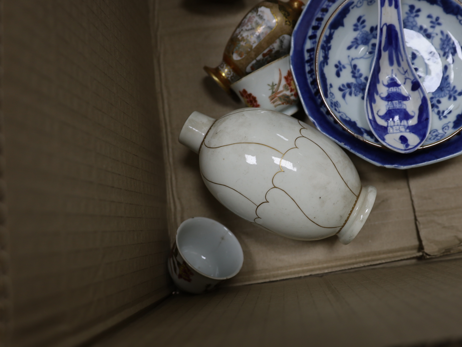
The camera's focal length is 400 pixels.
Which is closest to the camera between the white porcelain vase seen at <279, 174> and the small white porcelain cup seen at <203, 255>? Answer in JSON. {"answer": "white porcelain vase"}
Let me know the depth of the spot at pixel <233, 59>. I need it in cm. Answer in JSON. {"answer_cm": 31.5}
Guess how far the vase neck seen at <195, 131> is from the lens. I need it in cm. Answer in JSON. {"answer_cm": 29.1}
